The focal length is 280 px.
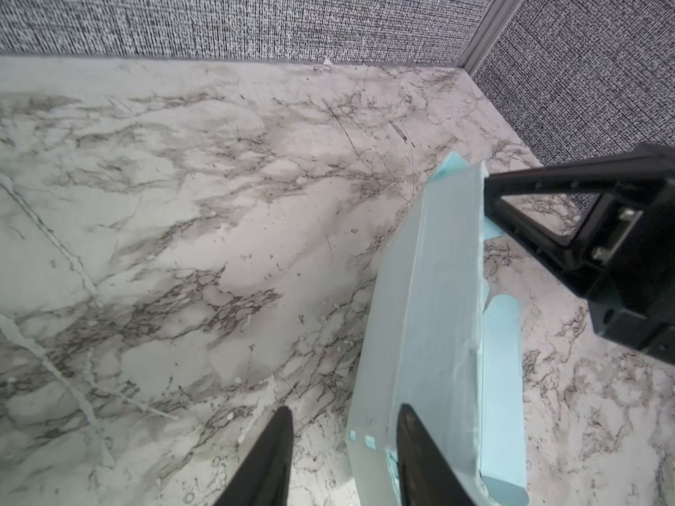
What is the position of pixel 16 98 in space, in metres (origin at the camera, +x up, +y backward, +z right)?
(0.135, -0.277, -0.301)

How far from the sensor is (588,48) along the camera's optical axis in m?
0.497

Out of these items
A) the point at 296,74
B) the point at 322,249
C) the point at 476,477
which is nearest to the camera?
the point at 476,477

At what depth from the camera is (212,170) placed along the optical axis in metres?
0.305

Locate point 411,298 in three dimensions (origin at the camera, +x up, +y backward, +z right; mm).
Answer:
(-23, -151, 40)

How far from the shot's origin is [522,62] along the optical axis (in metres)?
0.583

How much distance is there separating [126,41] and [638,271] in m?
0.526

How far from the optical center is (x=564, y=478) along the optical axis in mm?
264

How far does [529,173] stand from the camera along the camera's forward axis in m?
0.151

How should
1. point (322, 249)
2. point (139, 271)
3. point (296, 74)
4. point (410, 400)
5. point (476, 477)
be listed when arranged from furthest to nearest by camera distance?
1. point (296, 74)
2. point (322, 249)
3. point (139, 271)
4. point (410, 400)
5. point (476, 477)

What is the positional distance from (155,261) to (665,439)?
590 mm

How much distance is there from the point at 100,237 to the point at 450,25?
683 millimetres

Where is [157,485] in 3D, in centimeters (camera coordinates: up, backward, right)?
(-14.1, -18.2, -11.7)

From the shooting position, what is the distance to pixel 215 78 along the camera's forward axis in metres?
0.371

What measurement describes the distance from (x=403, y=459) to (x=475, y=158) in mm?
489

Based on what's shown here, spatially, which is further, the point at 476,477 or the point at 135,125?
the point at 135,125

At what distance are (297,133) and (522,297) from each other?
351 millimetres

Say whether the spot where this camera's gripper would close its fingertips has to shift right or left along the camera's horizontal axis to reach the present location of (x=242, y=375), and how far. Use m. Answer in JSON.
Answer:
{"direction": "left", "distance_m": 0.077}

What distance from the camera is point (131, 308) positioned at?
22.4 centimetres

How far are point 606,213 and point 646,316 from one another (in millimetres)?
47

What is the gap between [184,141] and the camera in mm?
312

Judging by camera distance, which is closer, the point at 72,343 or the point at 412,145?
the point at 72,343

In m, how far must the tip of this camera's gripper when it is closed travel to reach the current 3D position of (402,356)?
0.053

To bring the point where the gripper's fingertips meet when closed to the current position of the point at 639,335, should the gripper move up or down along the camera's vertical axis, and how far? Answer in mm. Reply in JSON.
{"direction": "up", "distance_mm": 20}

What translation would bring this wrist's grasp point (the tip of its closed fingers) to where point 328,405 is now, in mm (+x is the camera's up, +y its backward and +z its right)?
(-65, -140, -8)

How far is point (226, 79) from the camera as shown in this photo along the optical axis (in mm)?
376

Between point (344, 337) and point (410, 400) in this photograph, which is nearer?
point (410, 400)
